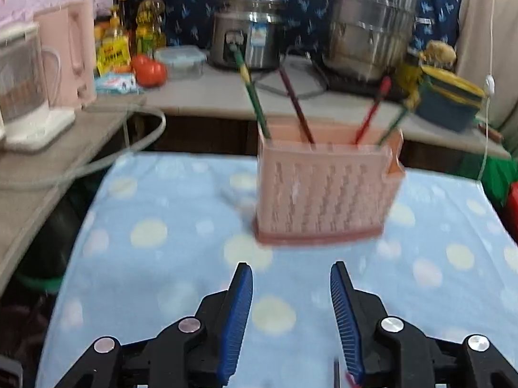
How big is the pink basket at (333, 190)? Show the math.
Real size ≈ 15.6 cm
Opposite edges: (328, 243), (333, 122)
Size in pixels = √((333 - 328)² + (243 - 122)²) = 121 px
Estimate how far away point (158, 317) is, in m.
0.266
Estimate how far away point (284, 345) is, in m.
0.265
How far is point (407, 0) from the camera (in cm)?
65.9
